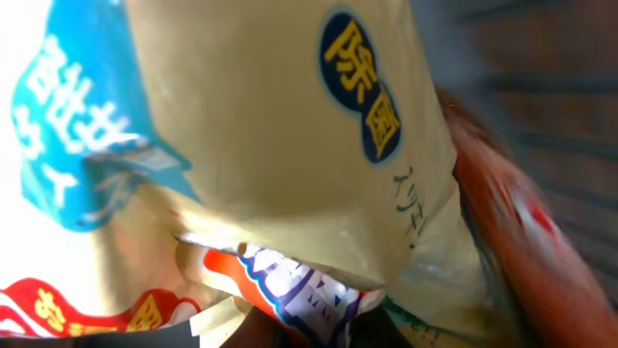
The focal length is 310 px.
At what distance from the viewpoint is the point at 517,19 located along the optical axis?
0.113 meters

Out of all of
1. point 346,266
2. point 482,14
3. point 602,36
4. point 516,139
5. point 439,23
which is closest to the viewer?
point 346,266

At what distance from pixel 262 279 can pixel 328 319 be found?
16 millimetres

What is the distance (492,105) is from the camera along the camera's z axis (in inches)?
6.27

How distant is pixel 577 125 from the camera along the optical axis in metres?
0.126

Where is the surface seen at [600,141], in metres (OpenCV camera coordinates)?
(0.115, -0.013, 0.124)

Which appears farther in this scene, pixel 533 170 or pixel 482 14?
pixel 533 170

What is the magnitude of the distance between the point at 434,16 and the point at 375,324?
0.137 metres

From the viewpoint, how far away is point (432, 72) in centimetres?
17.2

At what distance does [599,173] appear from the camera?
0.450 feet

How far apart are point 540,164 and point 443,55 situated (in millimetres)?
79

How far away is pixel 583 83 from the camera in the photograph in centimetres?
11.0

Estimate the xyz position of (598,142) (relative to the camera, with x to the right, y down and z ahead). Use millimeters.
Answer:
(115, -13, 125)

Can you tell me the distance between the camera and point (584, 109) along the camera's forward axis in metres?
0.118

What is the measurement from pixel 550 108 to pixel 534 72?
0.74 inches

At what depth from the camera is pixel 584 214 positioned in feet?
0.547

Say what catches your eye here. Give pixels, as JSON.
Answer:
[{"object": "blue label", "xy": [352, 70]}]

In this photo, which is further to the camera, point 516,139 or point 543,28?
point 516,139
